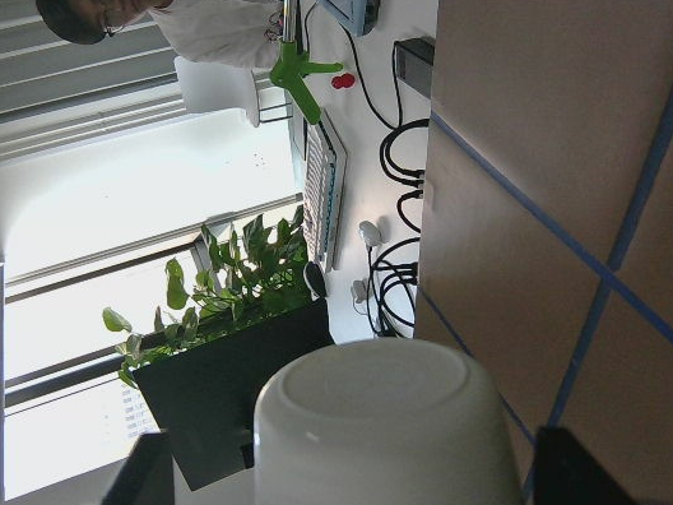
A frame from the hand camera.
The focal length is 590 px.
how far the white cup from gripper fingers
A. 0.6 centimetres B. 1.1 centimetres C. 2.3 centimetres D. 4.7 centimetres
D
